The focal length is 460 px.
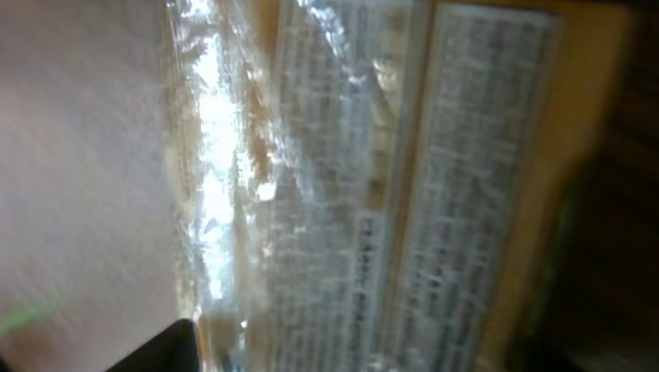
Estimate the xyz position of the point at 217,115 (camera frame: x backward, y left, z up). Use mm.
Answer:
(-89, 21, 13)

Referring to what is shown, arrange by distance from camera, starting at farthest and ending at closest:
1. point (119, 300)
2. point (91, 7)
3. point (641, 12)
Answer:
point (119, 300), point (91, 7), point (641, 12)

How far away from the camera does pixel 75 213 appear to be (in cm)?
20.4

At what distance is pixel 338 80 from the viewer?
0.076m

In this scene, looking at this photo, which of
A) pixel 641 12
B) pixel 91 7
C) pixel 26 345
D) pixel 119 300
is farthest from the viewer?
pixel 26 345

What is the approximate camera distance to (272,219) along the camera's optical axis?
0.086 meters

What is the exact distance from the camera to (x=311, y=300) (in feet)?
0.283

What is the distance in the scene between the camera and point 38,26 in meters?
0.175

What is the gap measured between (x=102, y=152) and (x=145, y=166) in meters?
0.026

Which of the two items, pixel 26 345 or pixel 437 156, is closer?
pixel 437 156

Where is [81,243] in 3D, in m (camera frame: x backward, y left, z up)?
(-0.209, 0.110, -0.026)

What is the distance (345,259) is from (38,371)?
0.316 meters

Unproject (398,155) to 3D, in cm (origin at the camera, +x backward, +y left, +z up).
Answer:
(-7.5, -1.2, 0.5)

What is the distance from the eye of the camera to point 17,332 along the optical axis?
0.312 meters

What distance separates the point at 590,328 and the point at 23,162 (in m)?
0.239

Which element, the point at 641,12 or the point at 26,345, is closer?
the point at 641,12

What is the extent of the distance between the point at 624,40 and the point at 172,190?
0.132 metres

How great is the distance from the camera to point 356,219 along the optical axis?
0.263ft

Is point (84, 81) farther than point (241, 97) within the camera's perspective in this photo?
Yes

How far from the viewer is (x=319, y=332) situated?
0.087m

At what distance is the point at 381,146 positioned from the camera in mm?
76

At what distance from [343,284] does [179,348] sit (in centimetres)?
3.3

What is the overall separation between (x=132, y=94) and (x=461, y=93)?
119 mm
